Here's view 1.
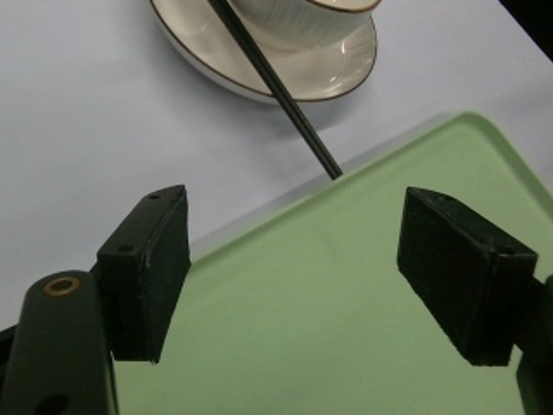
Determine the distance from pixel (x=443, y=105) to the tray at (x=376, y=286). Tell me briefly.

That's roughly 0.200 m.

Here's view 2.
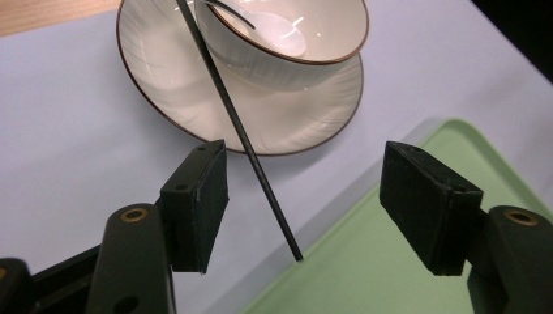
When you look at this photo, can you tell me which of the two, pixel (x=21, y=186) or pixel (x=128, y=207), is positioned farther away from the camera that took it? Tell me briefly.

Pixel (x=21, y=186), by depth.

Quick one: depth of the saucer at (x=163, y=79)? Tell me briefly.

Roughly 0.190 m from the viewpoint.

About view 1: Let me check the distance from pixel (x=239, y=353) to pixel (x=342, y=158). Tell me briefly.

I'd say 0.158 m.

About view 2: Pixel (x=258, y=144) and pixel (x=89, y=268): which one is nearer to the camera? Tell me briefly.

Looks like pixel (x=89, y=268).

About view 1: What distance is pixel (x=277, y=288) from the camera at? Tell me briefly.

Its depth is about 0.216 m.

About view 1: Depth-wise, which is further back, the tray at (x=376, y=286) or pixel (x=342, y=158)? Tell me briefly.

Pixel (x=342, y=158) is more distant.

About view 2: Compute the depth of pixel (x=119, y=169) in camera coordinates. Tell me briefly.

That's 0.175 m.

